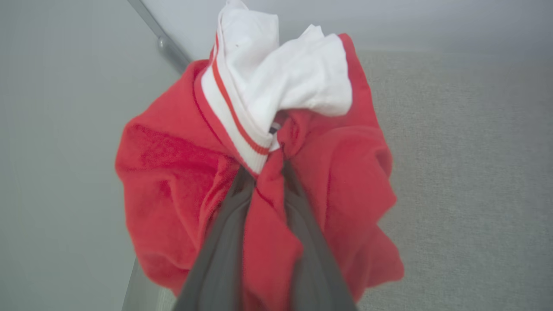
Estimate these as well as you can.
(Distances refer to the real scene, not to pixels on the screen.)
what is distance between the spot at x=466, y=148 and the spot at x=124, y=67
605 millimetres
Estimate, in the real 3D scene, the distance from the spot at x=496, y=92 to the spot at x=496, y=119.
42 millimetres
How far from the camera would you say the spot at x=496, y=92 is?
255 millimetres
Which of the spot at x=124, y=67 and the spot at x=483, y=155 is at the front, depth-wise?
the spot at x=483, y=155
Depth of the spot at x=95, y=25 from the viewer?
366 millimetres
